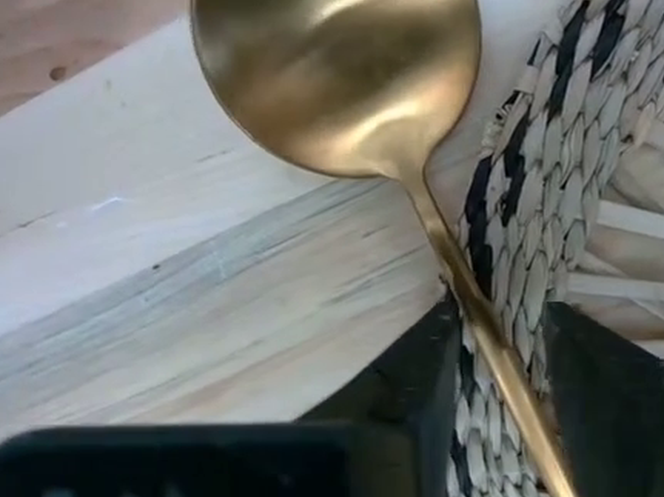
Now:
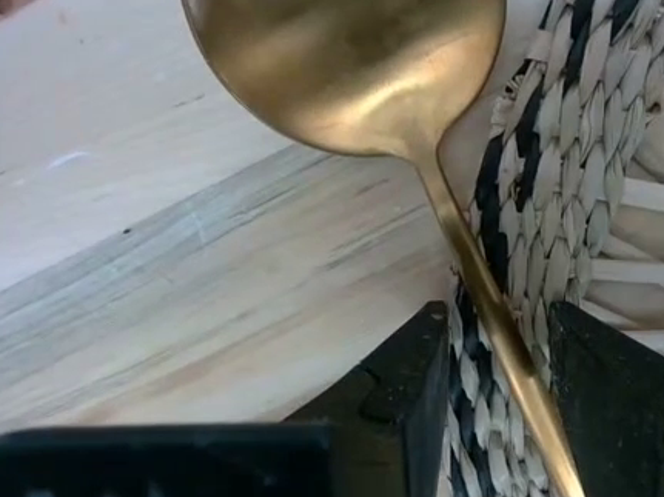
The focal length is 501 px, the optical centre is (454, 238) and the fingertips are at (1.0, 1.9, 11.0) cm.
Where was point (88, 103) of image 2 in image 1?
[125, 156]
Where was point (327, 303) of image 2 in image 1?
[333, 332]
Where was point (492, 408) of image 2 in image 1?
[472, 406]
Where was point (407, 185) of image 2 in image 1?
[404, 230]
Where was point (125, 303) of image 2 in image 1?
[151, 331]
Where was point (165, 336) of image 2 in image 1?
[187, 359]
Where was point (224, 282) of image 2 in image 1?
[240, 313]
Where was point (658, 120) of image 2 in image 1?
[631, 150]
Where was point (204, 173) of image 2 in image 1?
[225, 217]
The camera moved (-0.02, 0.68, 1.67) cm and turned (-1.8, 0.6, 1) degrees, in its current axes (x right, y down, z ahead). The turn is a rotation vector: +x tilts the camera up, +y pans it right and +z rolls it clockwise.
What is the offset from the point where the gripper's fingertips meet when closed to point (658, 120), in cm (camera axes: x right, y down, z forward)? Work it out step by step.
Match in image 1: (631, 150)
Lens distortion: small
Without the rotation = (631, 150) rotated by (1.8, -0.6, -1) degrees = (624, 131)
Parallax in x = 624 - 658 = -34 px
Pixels from centre = 624 - 454 = 170 px
Depth = (focal length * move right - pixels from centre * move ahead) / parallax = (501 * (-0.02) - 170 * 1.67) / (-34) = (-10.02 - 283.9) / (-34) = -293.92 / (-34) = 8.6 cm
Right of the camera = (x - centre x) * depth / focal length = (658 - 454) * 8.6 / 501 = 3.5 cm
Down from the camera = (y - centre y) * depth / focal length = (120 - 238) * 8.6 / 501 = -2.0 cm
Offset = (right, down, depth) - fingertips = (3.5, -2.0, 8.6) - (1.0, 1.9, 11.0) = (2.5, -3.9, -2.4) cm
Between the fingers? no
